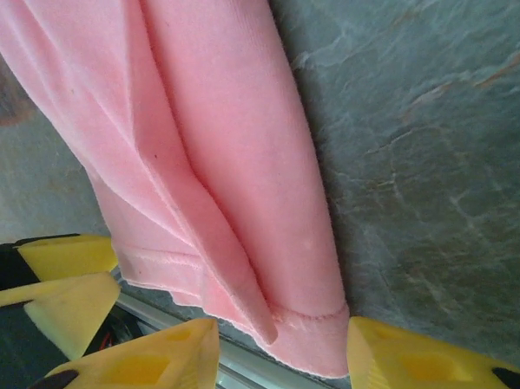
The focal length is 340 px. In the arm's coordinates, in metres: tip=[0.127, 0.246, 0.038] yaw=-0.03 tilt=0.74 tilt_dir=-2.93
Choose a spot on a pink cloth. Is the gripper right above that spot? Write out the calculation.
Pink cloth: pixel (170, 95)
Where the gripper would land: (318, 297)
Error right in the picture ~ -0.060 m
Error up in the picture ~ 0.049 m
Picture right, in the arm's axes = (cos(yaw), sin(yaw)) = (cos(-0.03), sin(-0.03)) = (1.000, -0.030)
Picture up, in the arm's axes = (-sin(yaw), cos(yaw)) = (0.030, 1.000)
Move = error right * picture right + error up * picture up = -0.060 * (1.000, -0.030) + 0.049 * (0.030, 1.000) = (-0.059, 0.051) m
Goal = tip + move = (0.127, 0.246) + (-0.059, 0.051) = (0.068, 0.297) m
Distance to move = sqrt((-0.059)**2 + 0.051**2) = 0.078 m
Lined up (within 0.02 m)? 0.078 >= 0.02, so no
